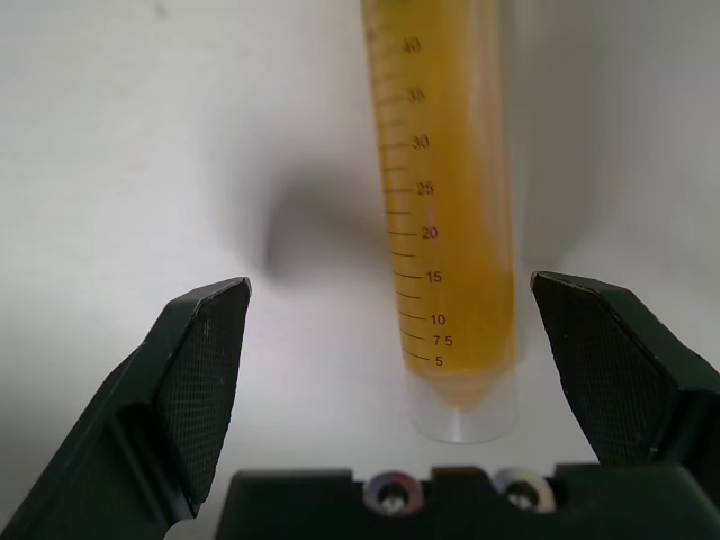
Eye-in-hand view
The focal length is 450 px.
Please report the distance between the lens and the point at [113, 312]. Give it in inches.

It's about 5 inches away.

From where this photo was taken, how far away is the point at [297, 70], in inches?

Depth: 4 inches.

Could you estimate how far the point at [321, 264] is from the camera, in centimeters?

Approximately 13 centimeters.

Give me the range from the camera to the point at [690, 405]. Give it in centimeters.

It's roughly 6 centimeters from the lens.

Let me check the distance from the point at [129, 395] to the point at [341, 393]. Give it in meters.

It's about 0.08 meters.

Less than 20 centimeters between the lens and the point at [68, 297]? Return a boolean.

True

